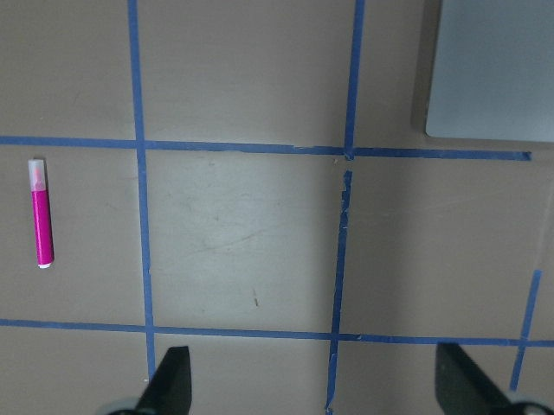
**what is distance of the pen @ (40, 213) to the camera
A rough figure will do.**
47 cm

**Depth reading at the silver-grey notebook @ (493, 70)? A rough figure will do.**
42 cm

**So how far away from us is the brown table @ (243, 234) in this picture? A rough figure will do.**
48 cm

